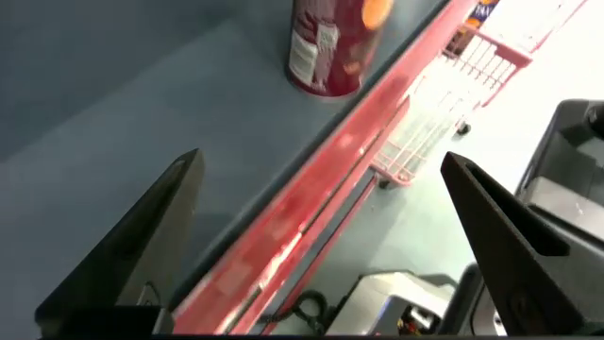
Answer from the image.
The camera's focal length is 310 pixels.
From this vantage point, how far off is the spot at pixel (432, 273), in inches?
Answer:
Roughly 45.7 in.
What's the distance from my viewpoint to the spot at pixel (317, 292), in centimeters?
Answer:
Roughly 104.5 cm.
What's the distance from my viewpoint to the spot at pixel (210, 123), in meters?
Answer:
Roughly 0.221 m.
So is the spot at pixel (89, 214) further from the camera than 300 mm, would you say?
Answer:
No.
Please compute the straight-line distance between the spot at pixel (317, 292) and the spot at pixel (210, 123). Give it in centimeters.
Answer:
Roughly 93.7 cm.
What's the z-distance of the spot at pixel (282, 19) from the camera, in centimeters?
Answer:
Roughly 28.4 cm.
